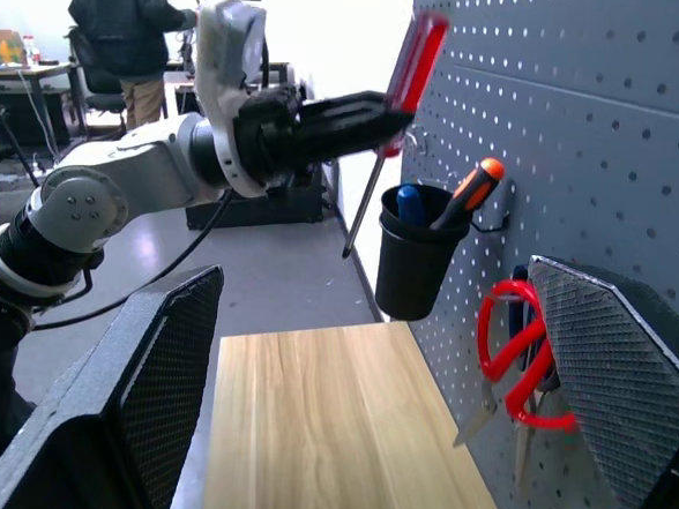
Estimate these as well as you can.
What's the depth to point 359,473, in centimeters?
47.4cm
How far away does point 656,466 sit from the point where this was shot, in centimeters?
6.7cm
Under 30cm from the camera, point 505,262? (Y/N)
N
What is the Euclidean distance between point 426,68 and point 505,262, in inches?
7.7in
